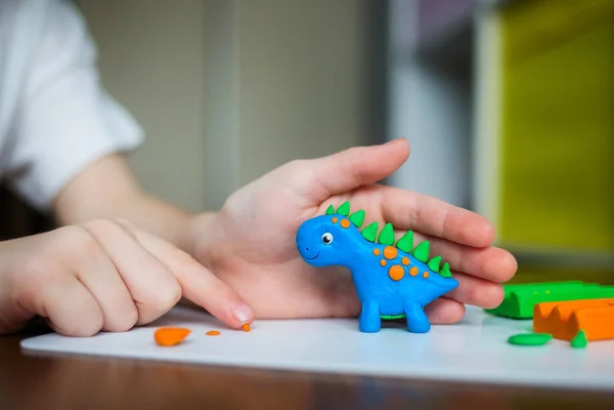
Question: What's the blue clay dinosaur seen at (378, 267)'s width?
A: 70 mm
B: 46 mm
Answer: A

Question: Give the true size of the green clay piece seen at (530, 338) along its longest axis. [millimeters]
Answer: 19 mm

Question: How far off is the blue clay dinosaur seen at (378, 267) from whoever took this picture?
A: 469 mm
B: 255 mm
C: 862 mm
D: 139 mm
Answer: A

